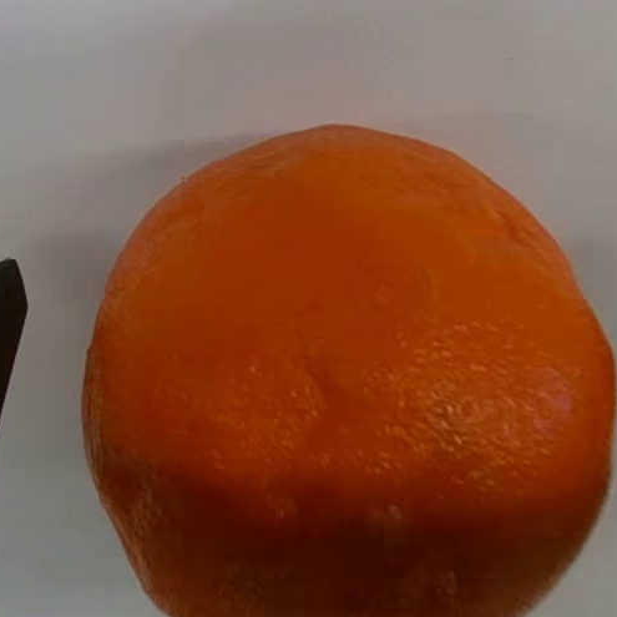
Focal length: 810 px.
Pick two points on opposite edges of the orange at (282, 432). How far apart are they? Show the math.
Real span ≈ 6.2 cm
Edges: (109, 515), (580, 292)
Span in pixels = √((580 - 109)² + (515 - 292)²) = 521 px
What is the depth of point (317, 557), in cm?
8.6
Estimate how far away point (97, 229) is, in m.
0.150
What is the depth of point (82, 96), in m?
0.141
